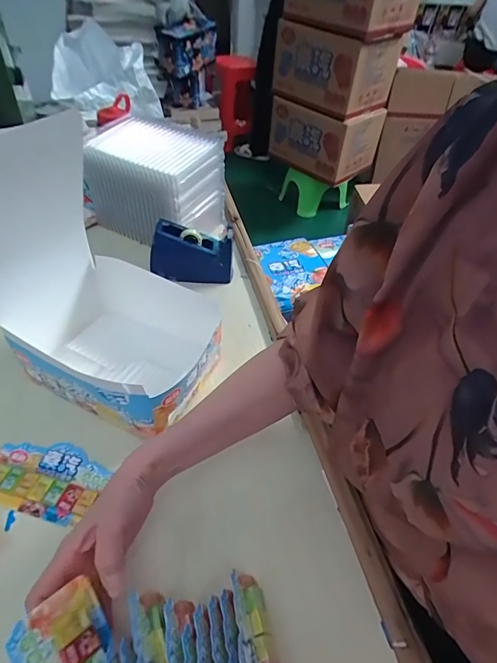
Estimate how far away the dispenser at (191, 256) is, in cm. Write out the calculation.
Endpoints: (150, 251), (232, 251)
Real size ≈ 13.6 cm
Size in pixels = 232 - 150 = 82 px
Focal length ≈ 400 px
Depth = focal length × real size / size in pixels = 400 × 13.6 / 82 = 66.3 cm
